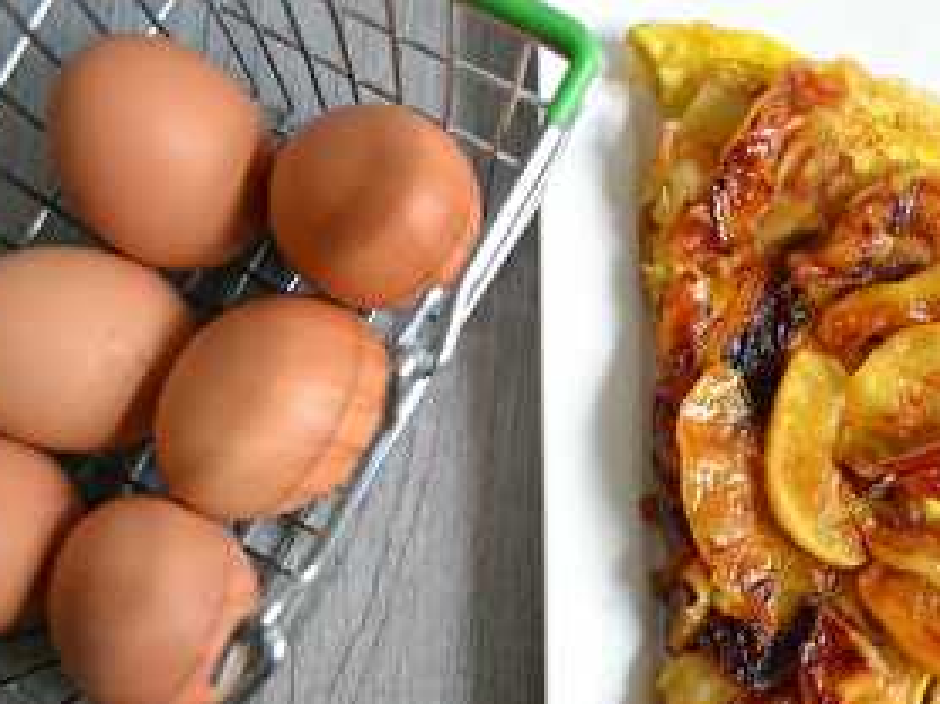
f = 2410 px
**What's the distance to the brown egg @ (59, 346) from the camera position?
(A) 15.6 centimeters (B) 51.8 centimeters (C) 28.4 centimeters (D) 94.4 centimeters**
B

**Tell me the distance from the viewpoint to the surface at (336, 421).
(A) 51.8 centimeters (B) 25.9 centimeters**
A

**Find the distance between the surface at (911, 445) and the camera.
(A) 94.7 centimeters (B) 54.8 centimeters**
B

